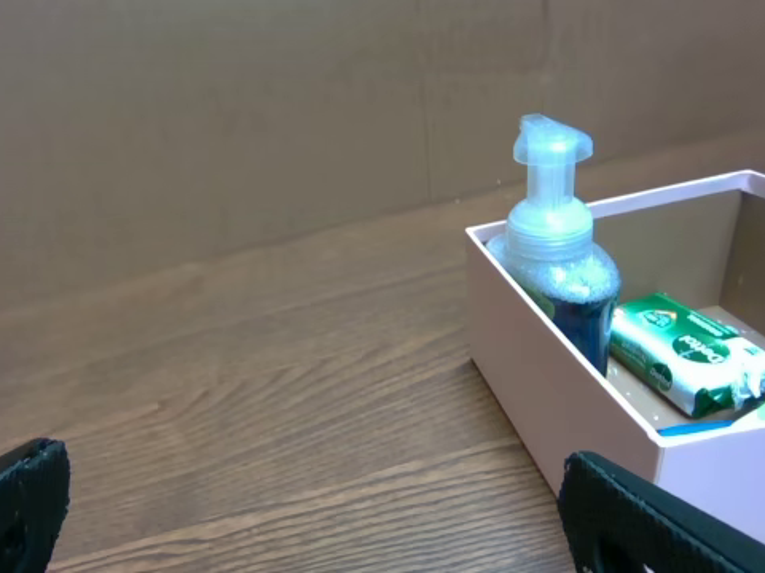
Which way must you shift to be aligned with the box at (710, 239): left or right? -> Right.
Are my finger tips less than 11 centimetres off from the bottle? (Y/N) -> N.
Left or right of the claw is the green soap bar? -> Right.
Say the depth of the box. Roughly is fine. Say it as you would aloud. -> Thirty-four centimetres.
